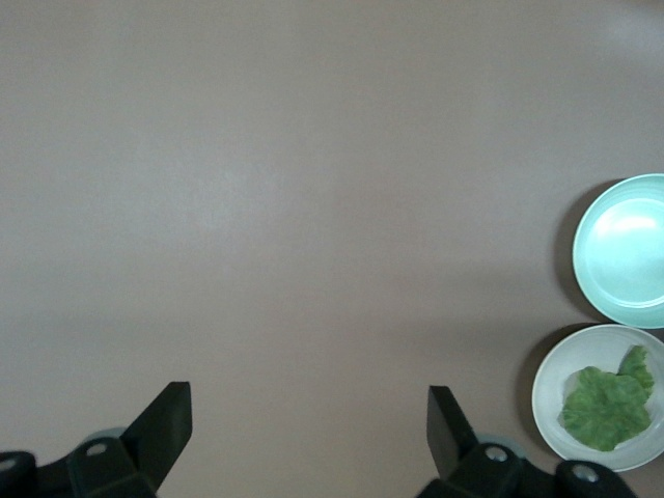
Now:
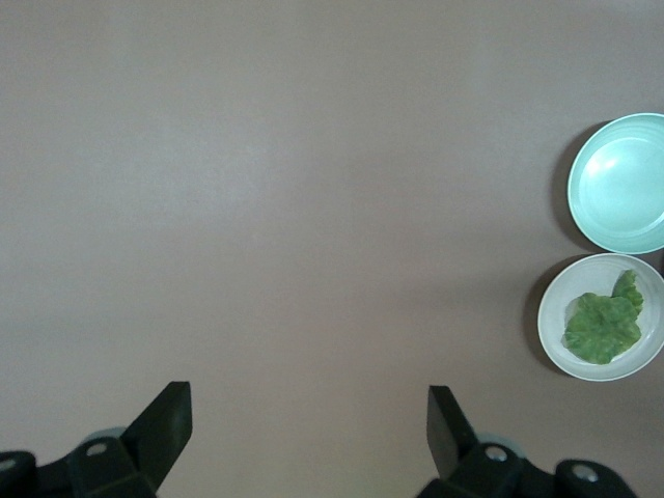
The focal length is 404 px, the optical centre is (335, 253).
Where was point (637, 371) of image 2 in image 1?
[645, 464]
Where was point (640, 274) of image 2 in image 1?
[651, 351]
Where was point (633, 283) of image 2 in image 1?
[643, 361]
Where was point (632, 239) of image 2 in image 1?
[643, 310]
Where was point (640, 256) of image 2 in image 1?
[651, 331]
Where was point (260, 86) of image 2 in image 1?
[247, 109]
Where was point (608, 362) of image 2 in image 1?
[611, 449]
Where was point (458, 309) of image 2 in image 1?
[443, 372]
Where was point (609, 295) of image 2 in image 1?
[615, 372]
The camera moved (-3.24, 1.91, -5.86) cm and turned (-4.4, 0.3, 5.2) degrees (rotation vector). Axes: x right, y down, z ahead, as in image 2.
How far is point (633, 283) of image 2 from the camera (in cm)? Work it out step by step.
Same point in image 1: (643, 361)
Lens distortion: small
Corrected for the turn = (643, 361) rotated by (4.4, -0.3, -5.2) degrees = (642, 301)
Shift in y = 301 - 283 = 18 px
Pixels from centre = 301 - 253 = 48 px
Depth = (focal length · move down - pixels from centre · move ahead) / shift = (404 · 1.91 - 48 · (-5.86)) / 18 = (771.64 - (-281.28)) / 18 = 1052.92 / 18 = 58.5 cm
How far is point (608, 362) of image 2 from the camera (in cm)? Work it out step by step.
Same point in image 1: (611, 449)
Lens distortion: small
Corrected for the turn = (611, 449) rotated by (4.4, -0.3, -5.2) degrees = (614, 387)
Shift in y = 387 - 362 = 25 px
Pixels from centre = 387 - 253 = 134 px
Depth = (focal length · move down - pixels from centre · move ahead) / shift = (404 · 1.91 - 134 · (-5.86)) / 25 = (771.64 - (-785.24)) / 25 = 1556.88 / 25 = 62.3 cm
